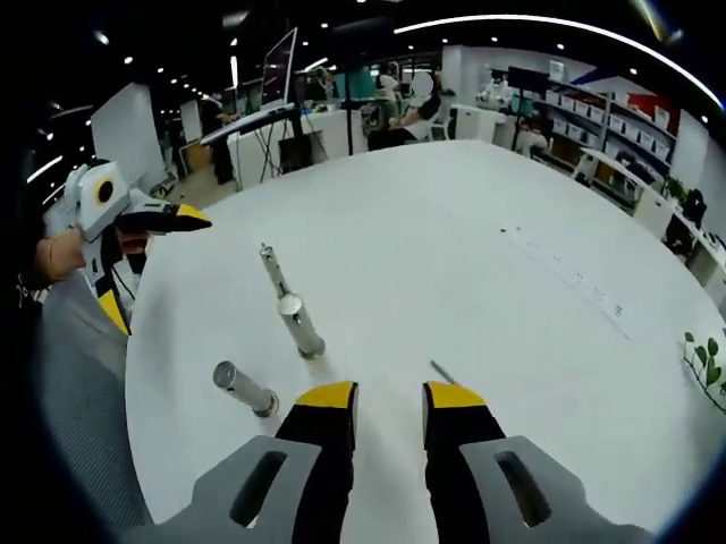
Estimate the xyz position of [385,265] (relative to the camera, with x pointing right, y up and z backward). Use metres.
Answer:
(0.008, 0.013, -0.282)

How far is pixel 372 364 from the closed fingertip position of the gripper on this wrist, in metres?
0.07

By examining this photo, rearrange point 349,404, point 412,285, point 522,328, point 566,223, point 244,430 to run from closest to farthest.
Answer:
1. point 349,404
2. point 244,430
3. point 522,328
4. point 412,285
5. point 566,223

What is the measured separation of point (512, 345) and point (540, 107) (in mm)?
5486

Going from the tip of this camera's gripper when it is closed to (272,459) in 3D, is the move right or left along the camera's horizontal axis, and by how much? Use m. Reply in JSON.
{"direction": "left", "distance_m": 0.036}

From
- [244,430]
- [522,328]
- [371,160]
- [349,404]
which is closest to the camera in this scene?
[349,404]

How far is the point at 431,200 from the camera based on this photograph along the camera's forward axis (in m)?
0.40

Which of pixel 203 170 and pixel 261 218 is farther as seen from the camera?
pixel 203 170

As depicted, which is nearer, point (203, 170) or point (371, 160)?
point (371, 160)

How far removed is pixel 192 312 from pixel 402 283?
267mm

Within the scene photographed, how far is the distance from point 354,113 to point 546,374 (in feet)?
7.11

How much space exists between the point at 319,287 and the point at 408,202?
0.752 feet

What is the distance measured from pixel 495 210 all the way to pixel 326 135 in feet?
6.26

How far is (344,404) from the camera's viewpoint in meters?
0.09

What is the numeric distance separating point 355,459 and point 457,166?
0.63 m

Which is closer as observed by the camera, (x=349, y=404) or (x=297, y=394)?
(x=349, y=404)

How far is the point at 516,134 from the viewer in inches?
108.69

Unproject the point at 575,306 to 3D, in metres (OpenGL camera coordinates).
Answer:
(0.244, -0.037, -0.221)

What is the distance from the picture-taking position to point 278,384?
0.18 metres

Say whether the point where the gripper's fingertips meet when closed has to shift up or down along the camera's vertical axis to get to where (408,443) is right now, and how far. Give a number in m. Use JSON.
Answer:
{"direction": "down", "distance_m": 0.061}

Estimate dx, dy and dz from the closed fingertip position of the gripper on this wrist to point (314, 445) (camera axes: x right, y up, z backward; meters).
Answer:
(-0.025, 0.007, 0.064)

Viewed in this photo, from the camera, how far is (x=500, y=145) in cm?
295.3

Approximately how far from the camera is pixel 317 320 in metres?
0.23

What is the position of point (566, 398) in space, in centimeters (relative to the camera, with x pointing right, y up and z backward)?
(17.3, -11.2, -14.8)

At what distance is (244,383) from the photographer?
131mm

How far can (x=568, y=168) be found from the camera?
3223 mm

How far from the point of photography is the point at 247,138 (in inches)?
60.24
